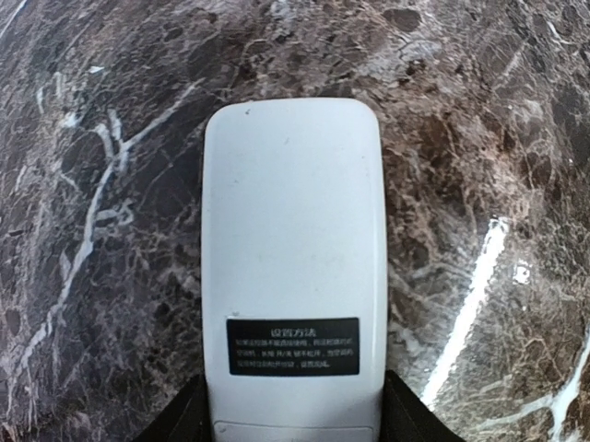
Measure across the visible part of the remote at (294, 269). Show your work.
True span ≈ 5.2 cm
Edge pixels: (202, 269), (386, 269)
Span in the image = 386 - 202 = 184 px
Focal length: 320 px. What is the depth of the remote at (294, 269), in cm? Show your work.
Depth = focal length * true span / span in the image = 320 * 5.2 / 184 = 9.0 cm
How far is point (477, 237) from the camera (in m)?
0.097
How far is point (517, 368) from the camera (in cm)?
8.8
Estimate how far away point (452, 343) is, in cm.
9.4
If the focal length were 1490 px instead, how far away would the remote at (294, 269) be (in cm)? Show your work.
Depth = focal length * true span / span in the image = 1490 * 5.2 / 184 = 42.1 cm
